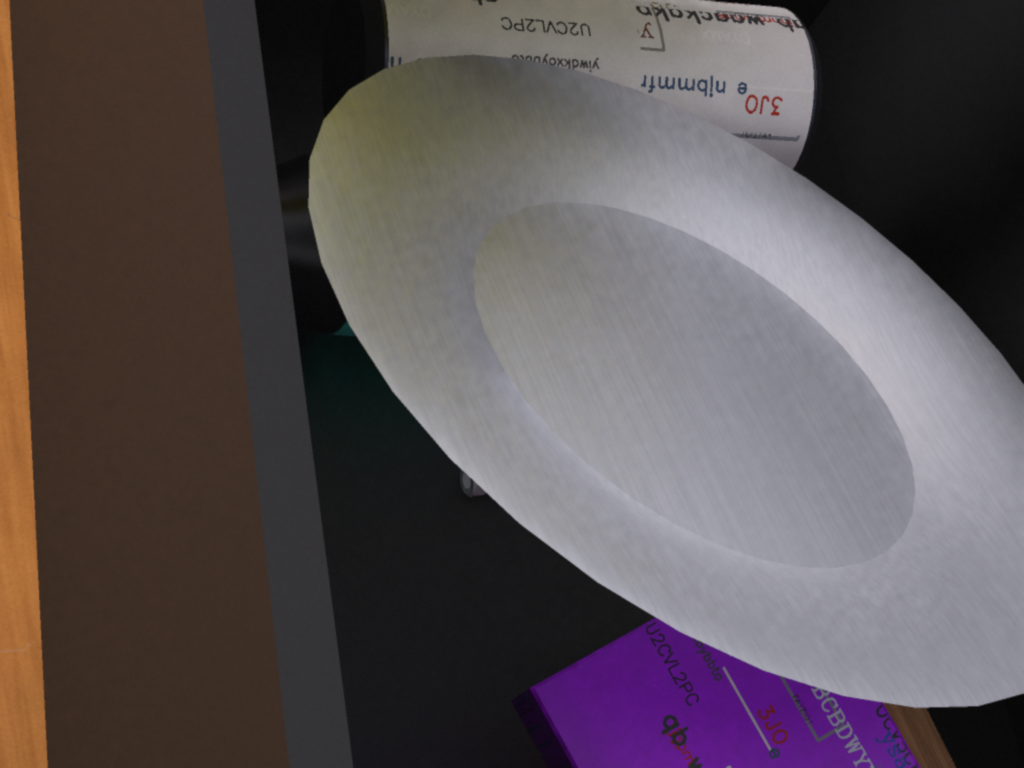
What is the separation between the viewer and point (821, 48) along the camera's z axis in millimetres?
705

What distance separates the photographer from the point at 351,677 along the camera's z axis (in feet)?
1.665

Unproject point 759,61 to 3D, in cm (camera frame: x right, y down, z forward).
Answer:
(6.9, -9.0, 54.0)

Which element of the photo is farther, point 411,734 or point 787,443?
point 411,734

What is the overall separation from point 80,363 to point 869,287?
205 millimetres

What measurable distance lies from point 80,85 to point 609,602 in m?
0.204

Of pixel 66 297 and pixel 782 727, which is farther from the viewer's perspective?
pixel 66 297

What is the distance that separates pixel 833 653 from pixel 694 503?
0.158 feet

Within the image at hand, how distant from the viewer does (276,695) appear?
12.33 inches

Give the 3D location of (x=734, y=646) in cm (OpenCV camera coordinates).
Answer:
(4.2, 5.0, 36.8)

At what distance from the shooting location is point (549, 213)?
0.476 metres

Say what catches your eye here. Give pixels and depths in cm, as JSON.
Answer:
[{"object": "plate", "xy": [686, 372], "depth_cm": 45.2}]

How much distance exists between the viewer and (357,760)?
49.6cm

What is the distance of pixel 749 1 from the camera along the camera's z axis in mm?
694

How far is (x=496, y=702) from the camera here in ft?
1.709

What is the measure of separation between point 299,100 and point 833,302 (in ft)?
0.622

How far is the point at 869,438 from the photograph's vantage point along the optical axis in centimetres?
47.1

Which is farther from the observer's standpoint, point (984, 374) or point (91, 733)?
point (984, 374)
